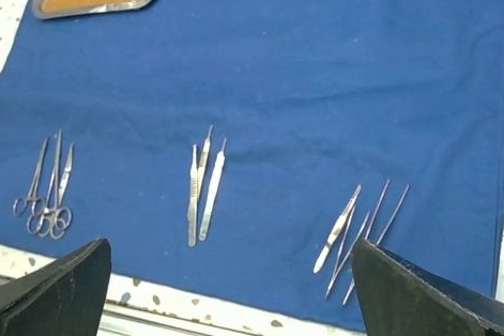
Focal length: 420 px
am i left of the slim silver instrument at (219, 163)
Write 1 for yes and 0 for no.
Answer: 0
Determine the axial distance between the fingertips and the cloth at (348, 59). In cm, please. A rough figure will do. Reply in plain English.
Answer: The approach-axis offset between the TCP and the cloth at (348, 59) is 35 cm.
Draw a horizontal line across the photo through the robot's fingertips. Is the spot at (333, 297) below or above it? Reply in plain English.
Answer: In the photo, the spot at (333, 297) is below the robot's fingertips.
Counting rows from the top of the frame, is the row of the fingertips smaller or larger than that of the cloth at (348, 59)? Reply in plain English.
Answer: The row number is larger for the fingertips.
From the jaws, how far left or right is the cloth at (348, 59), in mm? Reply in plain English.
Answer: To line the gripper up with the cloth at (348, 59), it needs to move 134 mm to the right.
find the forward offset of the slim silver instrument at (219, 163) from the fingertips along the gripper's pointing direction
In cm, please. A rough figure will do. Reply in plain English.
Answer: Ignoring sideways offset, the slim silver instrument at (219, 163) is ahead of the fingertips along the gripper's pointing direction by 27 cm.
